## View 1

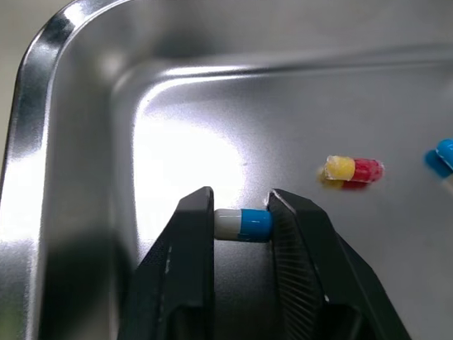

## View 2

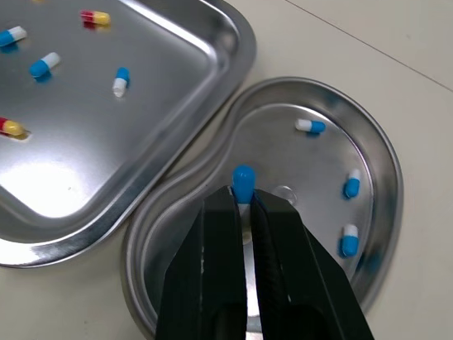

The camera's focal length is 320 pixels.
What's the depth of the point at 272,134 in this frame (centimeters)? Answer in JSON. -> {"estimate_cm": 21}
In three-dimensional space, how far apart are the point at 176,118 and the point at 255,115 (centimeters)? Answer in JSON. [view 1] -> {"estimate_cm": 3}
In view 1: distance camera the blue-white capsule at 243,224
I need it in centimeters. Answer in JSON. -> {"estimate_cm": 10}
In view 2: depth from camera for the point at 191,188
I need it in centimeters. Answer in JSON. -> {"estimate_cm": 18}
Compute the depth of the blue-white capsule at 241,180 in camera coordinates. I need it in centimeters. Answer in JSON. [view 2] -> {"estimate_cm": 10}
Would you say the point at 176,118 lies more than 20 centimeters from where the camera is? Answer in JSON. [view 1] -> {"estimate": false}
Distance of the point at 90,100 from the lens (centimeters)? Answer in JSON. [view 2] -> {"estimate_cm": 21}
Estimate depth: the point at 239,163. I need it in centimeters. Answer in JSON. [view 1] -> {"estimate_cm": 12}
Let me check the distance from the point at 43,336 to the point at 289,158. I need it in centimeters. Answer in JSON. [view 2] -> {"estimate_cm": 17}
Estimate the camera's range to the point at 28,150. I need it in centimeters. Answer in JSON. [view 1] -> {"estimate_cm": 8}
